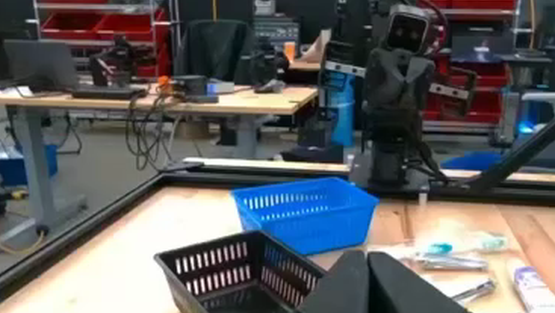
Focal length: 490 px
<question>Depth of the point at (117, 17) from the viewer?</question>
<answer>4028 millimeters</answer>
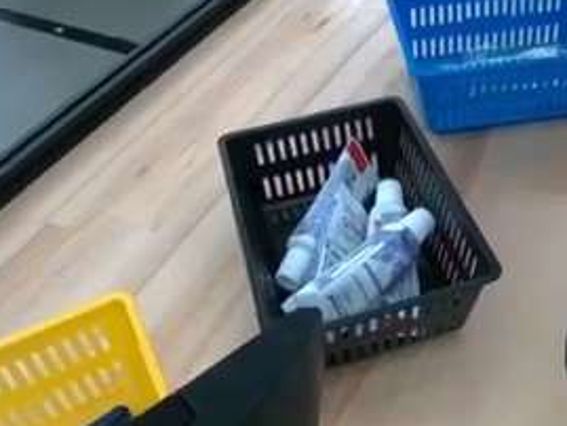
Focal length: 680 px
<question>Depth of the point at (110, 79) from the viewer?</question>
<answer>541 millimeters</answer>
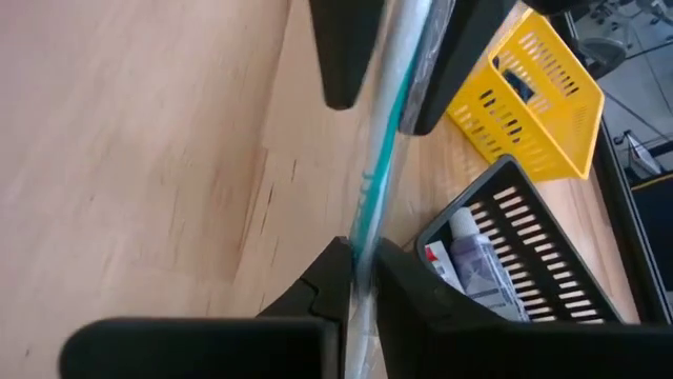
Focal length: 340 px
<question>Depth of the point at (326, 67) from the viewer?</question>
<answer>91 millimeters</answer>
